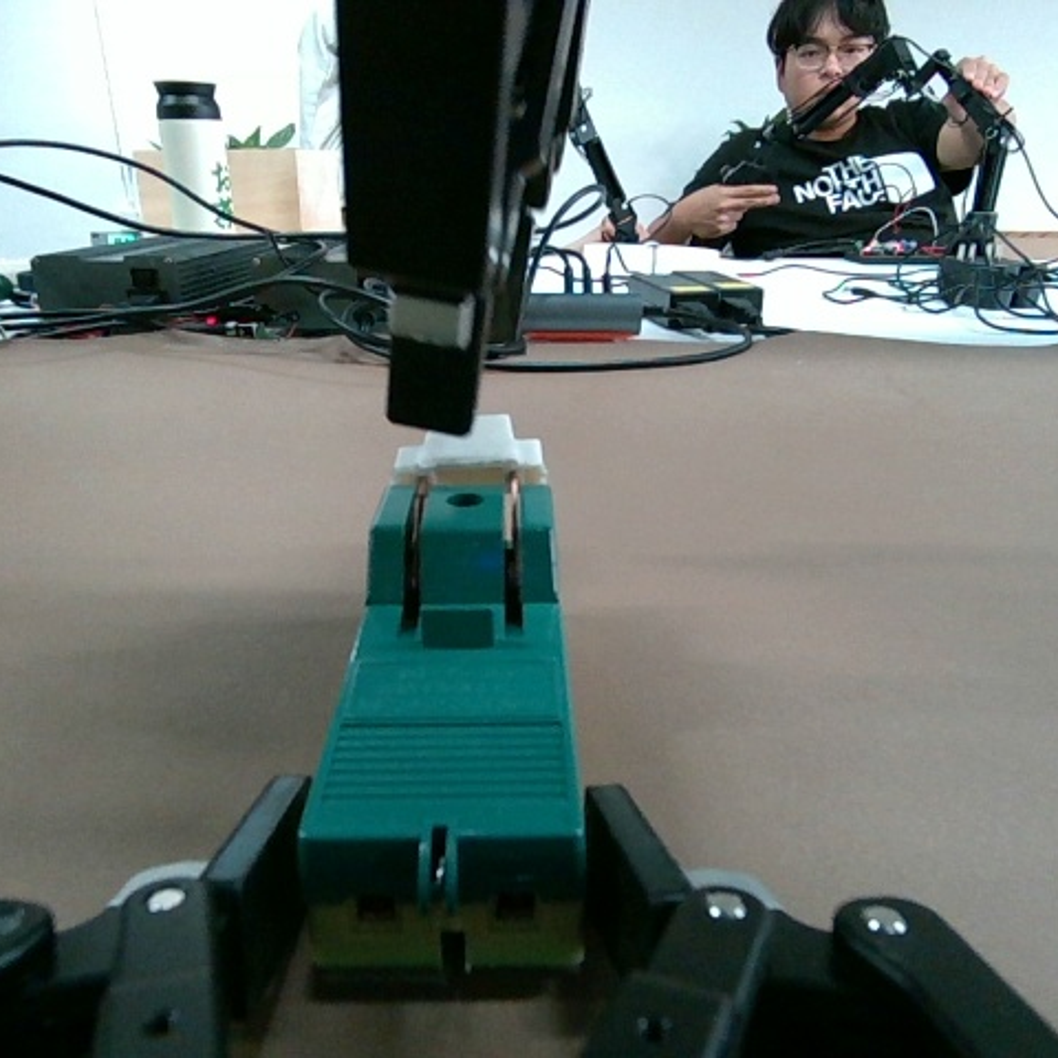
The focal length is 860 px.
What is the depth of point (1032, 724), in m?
0.196
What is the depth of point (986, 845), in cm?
16.0
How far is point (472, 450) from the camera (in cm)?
21.7
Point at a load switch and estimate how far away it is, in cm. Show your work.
Position in the image: (448, 730)
Edges: (340, 698), (569, 698)
Size in the image = 569 - 340 = 229 px
Actual size ~ 4.1 cm
Depth = focal length * actual size / size in the image = 860 * 4.1 / 229 = 15.4 cm
